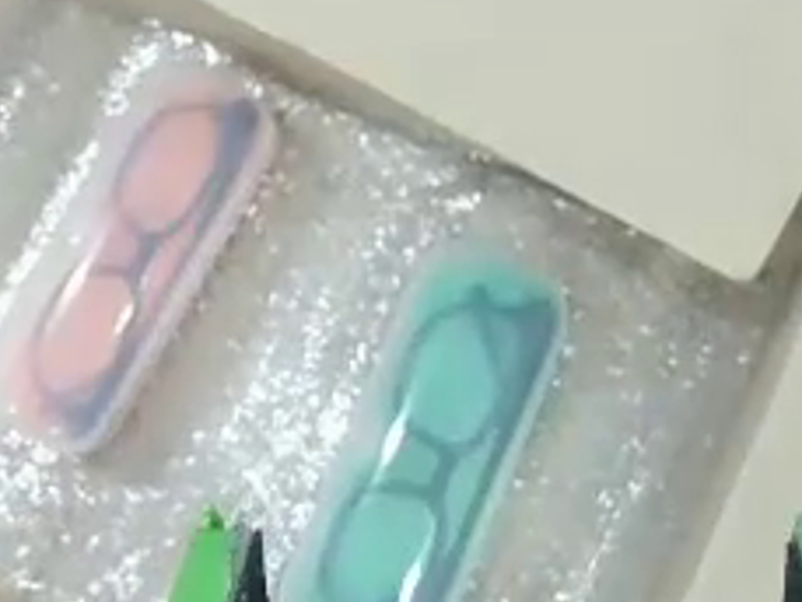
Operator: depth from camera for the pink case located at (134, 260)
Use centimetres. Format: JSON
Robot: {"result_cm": 50.9}
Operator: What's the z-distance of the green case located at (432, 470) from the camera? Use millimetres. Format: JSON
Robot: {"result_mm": 457}
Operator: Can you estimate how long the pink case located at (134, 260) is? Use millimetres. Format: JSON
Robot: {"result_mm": 163}
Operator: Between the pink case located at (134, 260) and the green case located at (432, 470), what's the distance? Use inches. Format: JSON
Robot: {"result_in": 6.1}
